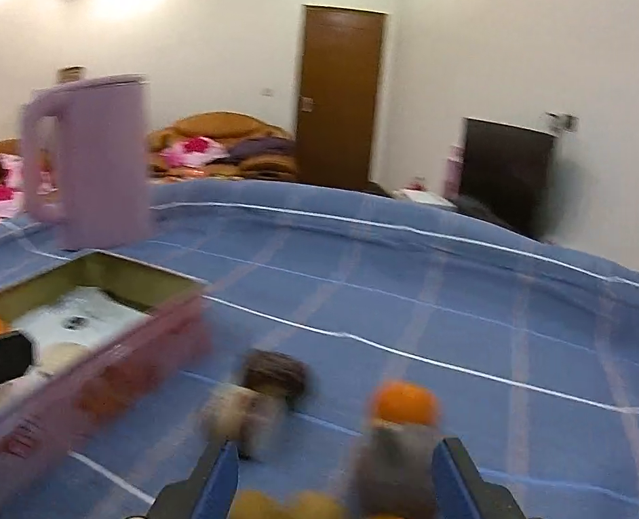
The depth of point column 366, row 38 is 401 cm.
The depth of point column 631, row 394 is 25 cm.
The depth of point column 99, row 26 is 357 cm.
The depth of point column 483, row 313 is 36 cm.
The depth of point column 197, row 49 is 384 cm.
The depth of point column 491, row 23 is 199 cm.
